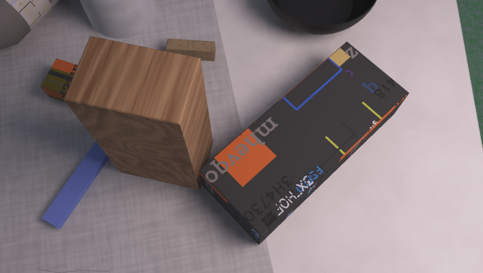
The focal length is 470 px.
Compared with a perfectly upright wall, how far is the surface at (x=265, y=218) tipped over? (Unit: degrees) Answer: Approximately 90 degrees
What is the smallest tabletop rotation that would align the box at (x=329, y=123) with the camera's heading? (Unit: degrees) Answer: Approximately 47 degrees
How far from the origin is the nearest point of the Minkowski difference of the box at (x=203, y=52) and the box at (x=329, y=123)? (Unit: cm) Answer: Approximately 10 centimeters
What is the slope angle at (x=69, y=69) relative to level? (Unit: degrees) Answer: Approximately 0 degrees
